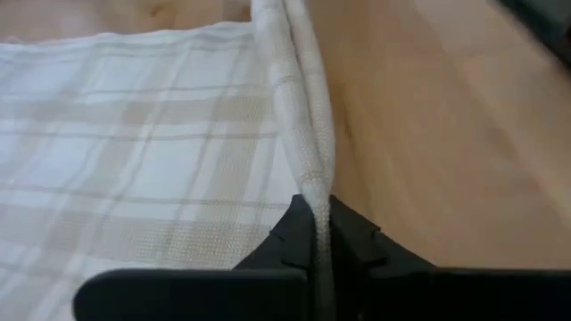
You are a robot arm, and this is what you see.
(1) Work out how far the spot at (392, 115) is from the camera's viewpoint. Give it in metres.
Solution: The spot at (392, 115) sits about 0.159 metres away.
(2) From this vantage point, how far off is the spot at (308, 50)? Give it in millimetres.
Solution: It's roughly 155 millimetres from the lens.
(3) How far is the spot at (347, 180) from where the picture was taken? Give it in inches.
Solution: Estimated at 5.6 inches.
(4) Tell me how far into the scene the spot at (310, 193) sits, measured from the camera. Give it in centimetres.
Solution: Roughly 10.6 centimetres from the viewpoint.
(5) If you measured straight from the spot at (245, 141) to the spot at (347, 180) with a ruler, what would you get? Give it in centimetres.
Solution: Around 5.9 centimetres.
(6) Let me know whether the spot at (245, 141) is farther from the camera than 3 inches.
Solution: Yes.
